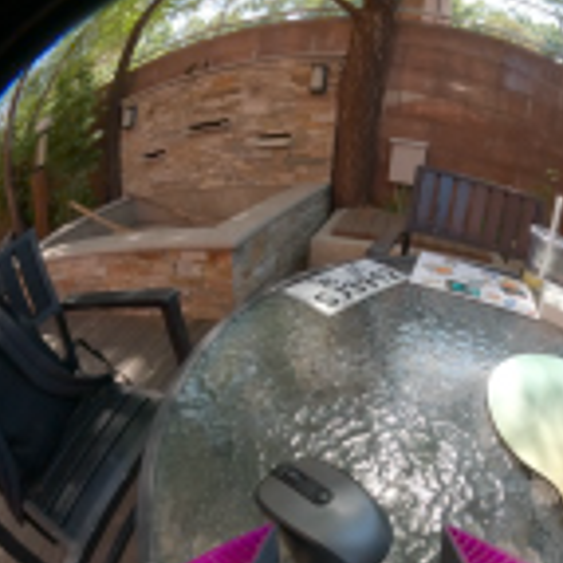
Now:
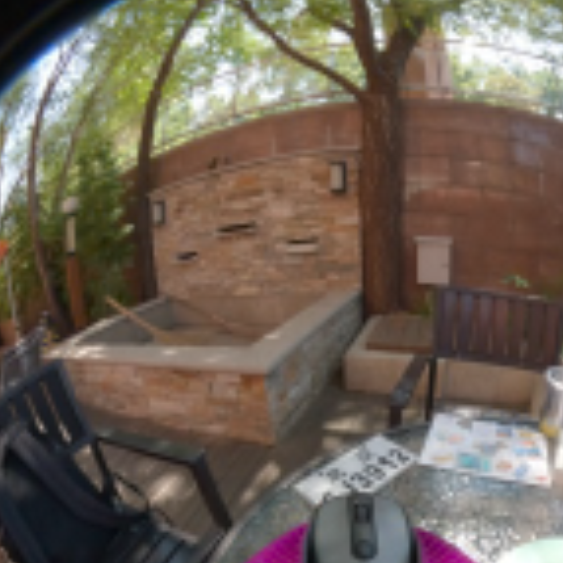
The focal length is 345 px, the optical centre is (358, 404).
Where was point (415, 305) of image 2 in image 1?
[384, 201]
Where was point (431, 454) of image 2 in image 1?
[420, 277]
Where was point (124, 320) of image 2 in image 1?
[86, 222]
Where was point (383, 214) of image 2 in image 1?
[361, 114]
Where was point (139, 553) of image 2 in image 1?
[100, 419]
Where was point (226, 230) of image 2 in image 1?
[197, 128]
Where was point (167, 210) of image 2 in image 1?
[138, 114]
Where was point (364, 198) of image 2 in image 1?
[343, 98]
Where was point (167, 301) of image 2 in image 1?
[130, 200]
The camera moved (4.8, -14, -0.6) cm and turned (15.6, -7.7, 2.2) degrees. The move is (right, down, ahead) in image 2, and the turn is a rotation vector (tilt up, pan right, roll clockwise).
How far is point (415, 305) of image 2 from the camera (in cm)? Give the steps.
Same point in image 1: (384, 201)
Lens distortion: too large to triangulate
Depth by eye ≈ 326.3 cm
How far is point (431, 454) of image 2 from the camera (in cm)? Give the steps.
Same point in image 1: (420, 277)
Lens distortion: too large to triangulate
Depth by eye ≈ 53.2 cm
